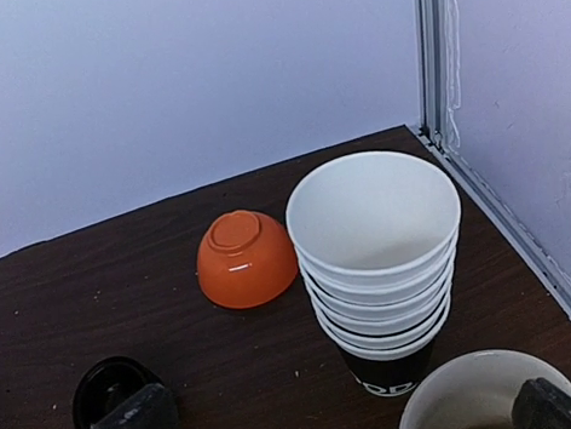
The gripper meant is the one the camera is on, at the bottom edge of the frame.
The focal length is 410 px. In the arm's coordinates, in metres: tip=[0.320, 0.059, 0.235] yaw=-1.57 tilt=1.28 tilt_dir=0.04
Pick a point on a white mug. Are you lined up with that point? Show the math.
White mug: pixel (480, 427)
Going straight down, the gripper lands: below the picture
Offset right in the picture ≈ 0.067 m
Offset up in the picture ≈ 0.041 m
Picture right, in the arm's axes = (cos(yaw), sin(yaw)) = (cos(-1.57), sin(-1.57)) = (0.001, -1.000)
Picture up, in the arm's axes = (-sin(yaw), cos(yaw)) = (1.000, 0.001)
Move = offset right × picture right + offset up × picture up = 0.067 × (0.001, -1.000) + 0.041 × (1.000, 0.001) = (0.041, -0.067) m
New position = tip + move = (0.320, 0.059) + (0.041, -0.067) = (0.361, -0.008) m
Length of the move = √(0.041² + (-0.067)²) = 0.079 m
Lined up (within 0.02 m)? 0.079 ≥ 0.02, so no
